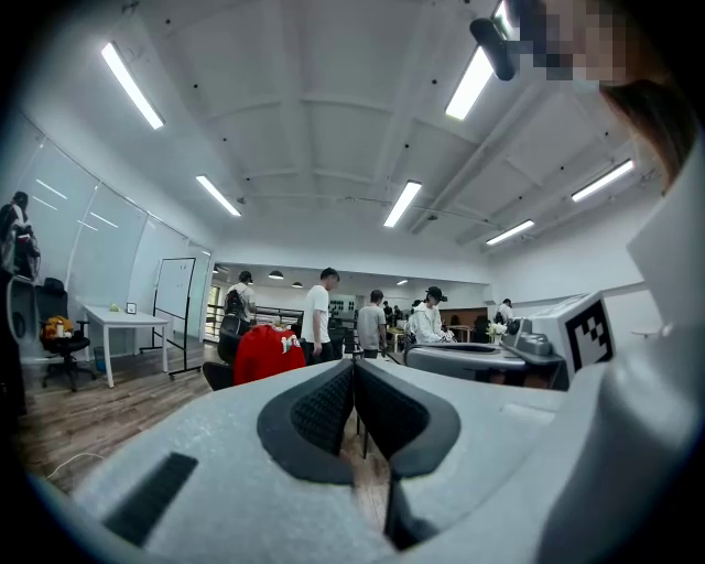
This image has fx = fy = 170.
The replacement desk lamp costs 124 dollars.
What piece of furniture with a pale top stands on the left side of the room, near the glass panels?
It is a white table.

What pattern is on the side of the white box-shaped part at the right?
It has a black and white pattern of squares, like a printed marker.

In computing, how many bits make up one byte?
Eight bits

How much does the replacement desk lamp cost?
The replacement desk lamp costs 124 dollars.

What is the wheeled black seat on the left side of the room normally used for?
Sitting on

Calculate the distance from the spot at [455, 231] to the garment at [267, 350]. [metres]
5.56 metres

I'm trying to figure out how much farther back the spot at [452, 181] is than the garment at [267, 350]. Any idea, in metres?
2.16 metres

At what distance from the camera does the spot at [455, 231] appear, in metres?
4.51 metres

